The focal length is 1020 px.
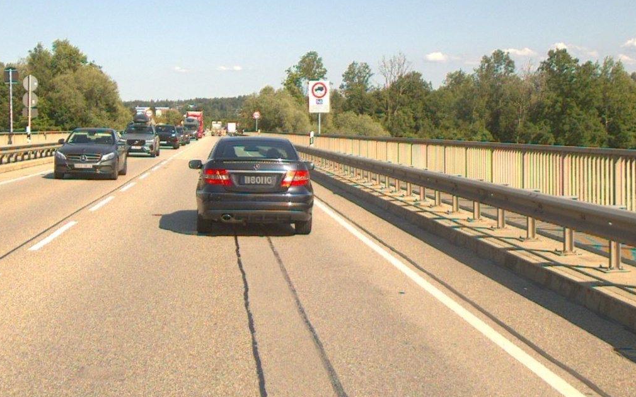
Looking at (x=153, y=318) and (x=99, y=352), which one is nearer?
(x=99, y=352)

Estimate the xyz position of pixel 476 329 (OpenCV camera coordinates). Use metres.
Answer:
(1.20, 0.95, 7.95)

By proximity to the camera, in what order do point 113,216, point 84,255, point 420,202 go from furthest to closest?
point 420,202
point 113,216
point 84,255

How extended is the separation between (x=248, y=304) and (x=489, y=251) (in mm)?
4644

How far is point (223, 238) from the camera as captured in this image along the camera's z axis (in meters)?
14.0

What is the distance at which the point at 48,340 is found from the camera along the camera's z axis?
23.7 ft

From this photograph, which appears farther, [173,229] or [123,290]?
[173,229]

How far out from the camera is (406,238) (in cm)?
1463

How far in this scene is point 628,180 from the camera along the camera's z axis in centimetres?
1281

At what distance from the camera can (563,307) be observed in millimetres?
9046

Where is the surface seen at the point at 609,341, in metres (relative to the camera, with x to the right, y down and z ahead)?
(2.11, 0.99, 7.64)

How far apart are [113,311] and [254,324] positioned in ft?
4.02

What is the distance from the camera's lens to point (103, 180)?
2822 cm

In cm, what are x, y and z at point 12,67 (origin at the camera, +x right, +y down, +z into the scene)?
(-1280, -522, 4167)

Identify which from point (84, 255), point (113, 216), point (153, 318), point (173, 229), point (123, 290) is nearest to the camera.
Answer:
point (153, 318)

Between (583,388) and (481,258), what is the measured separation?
6140 millimetres

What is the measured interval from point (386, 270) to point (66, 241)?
15.5ft

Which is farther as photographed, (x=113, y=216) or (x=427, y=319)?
(x=113, y=216)

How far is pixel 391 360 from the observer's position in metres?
6.91

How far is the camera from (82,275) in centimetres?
1033

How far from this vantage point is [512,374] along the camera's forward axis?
6.73 meters

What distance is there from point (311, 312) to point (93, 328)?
1.85 meters

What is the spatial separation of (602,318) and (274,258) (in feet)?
14.8
